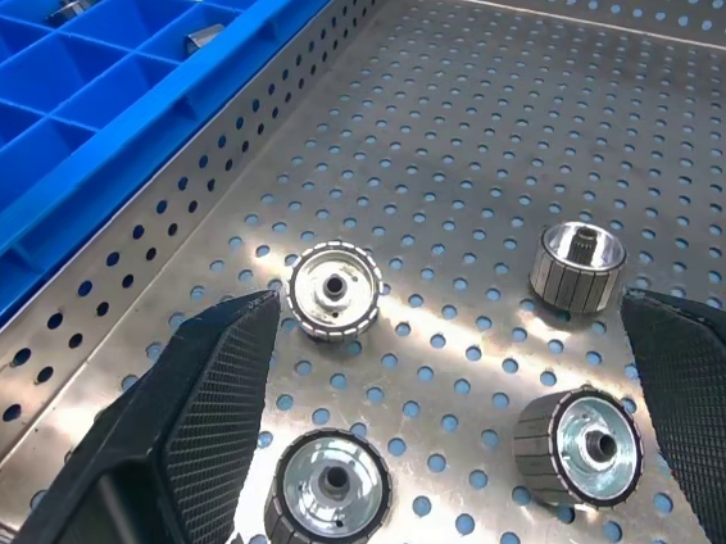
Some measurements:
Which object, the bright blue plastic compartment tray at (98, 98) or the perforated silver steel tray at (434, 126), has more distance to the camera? The perforated silver steel tray.
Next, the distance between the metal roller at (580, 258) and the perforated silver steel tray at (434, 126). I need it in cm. About 14.0 centimetres.
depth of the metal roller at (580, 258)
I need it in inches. About 8.9 inches.
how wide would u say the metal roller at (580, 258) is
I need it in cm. About 3.6 centimetres.
